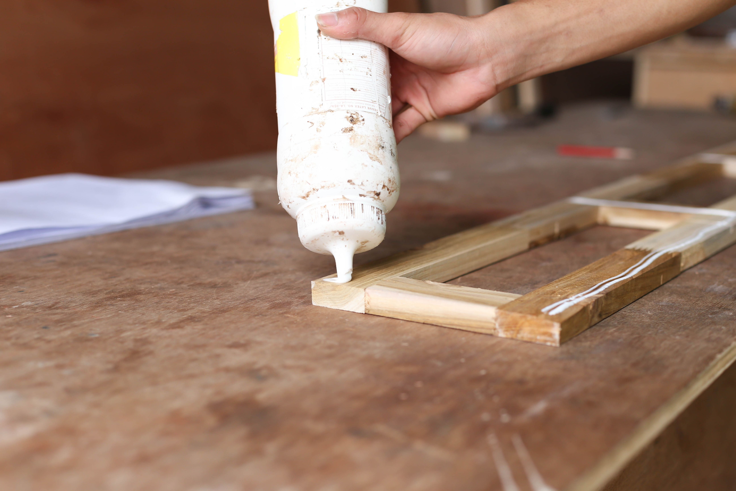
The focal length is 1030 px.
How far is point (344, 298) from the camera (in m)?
0.901
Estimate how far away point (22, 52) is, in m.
1.890
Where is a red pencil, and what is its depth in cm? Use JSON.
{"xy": [595, 151], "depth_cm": 175.6}
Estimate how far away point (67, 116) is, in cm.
202.0
